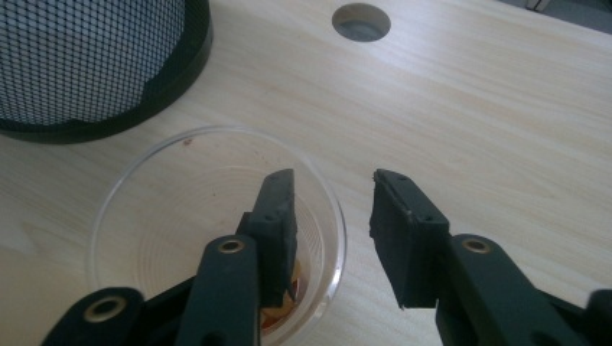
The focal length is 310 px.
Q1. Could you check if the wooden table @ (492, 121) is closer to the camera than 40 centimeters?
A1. Yes.

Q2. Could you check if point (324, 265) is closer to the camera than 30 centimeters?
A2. Yes.

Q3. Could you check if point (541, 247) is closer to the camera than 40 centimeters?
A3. Yes.

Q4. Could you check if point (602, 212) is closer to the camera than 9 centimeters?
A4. No.

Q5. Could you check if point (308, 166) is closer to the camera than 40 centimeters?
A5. Yes.

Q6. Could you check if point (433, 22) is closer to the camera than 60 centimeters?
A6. Yes.

